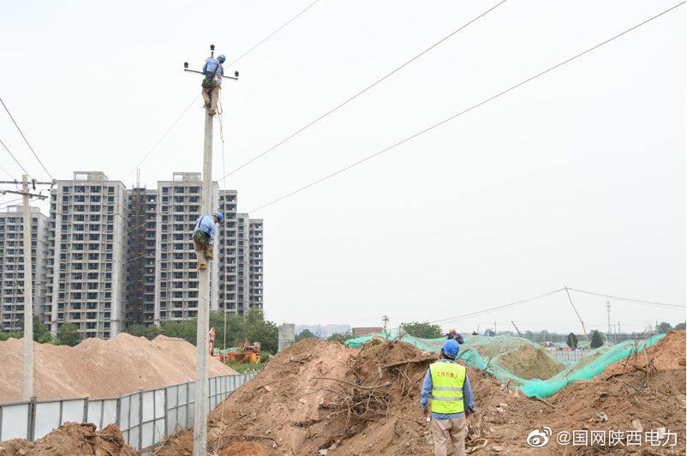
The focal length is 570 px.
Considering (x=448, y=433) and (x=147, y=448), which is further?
(x=147, y=448)

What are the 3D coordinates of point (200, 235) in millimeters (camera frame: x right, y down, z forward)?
(-2982, 151, 11797)

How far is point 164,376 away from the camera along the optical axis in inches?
1220

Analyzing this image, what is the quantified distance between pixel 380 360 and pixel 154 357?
2086 cm

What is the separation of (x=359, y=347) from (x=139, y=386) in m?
13.9

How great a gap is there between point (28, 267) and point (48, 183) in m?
3.20

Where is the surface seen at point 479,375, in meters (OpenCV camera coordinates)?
(3.17, 3.43, 13.26)

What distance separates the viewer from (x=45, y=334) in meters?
66.6

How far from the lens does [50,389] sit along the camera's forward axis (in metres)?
24.5

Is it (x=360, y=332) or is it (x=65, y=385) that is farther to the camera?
(x=360, y=332)

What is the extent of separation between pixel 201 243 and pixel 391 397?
20.7 ft

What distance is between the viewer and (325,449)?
14453mm

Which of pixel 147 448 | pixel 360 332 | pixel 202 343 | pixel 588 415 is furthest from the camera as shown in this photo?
pixel 360 332

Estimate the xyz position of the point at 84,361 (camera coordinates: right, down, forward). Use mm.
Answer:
(-13211, 6791, 28938)

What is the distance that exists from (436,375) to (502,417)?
12.6ft

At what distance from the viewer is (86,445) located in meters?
9.77

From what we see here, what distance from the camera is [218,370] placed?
3500cm

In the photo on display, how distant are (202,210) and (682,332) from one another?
11.0 metres

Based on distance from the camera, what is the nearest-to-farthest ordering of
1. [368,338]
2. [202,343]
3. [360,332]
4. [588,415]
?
[588,415]
[202,343]
[368,338]
[360,332]

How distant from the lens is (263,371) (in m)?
20.5

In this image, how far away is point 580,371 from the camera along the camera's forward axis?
47.8 feet

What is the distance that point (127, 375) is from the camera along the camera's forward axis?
2886cm

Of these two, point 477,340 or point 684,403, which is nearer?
point 684,403
